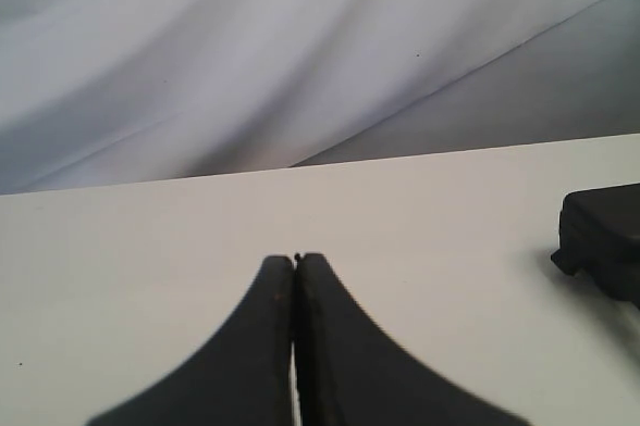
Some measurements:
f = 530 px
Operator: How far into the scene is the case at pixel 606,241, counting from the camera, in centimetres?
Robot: 40 cm
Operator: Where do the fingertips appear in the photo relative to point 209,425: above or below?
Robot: above
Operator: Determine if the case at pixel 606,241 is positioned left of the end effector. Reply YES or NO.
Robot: NO
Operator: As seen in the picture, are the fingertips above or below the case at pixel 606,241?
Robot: below
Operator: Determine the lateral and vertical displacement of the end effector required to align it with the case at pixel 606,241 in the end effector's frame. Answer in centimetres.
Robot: 23 cm to the right and 12 cm down
